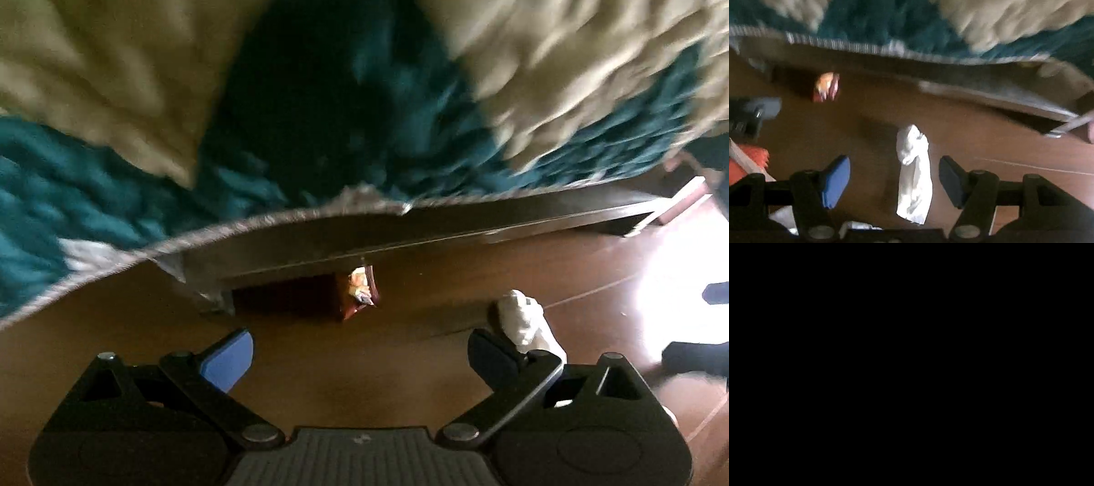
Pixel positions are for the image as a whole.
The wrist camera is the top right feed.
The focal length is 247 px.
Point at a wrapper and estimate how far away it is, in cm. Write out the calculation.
Pixel: (826, 85)
Edges: (814, 86), (838, 89)
Span in pixels = sqrt((838 - 814)**2 + (89 - 86)**2) = 24 px
Real span ~ 4.2 cm
Distance from the camera = focal length * real span / span in pixels = 247 * 4.2 / 24 = 43.2 cm
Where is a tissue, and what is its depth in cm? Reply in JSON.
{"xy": [914, 176], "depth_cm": 36.0}
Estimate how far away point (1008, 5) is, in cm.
12.5
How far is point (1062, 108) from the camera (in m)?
0.294
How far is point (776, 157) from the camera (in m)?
0.380
